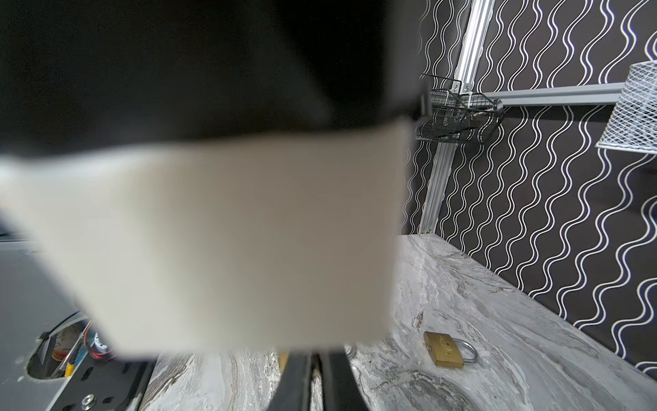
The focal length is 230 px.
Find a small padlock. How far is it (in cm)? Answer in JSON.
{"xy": [446, 356], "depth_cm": 33.5}
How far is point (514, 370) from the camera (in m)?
0.341
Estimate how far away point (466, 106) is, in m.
0.644
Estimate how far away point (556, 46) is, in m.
0.492
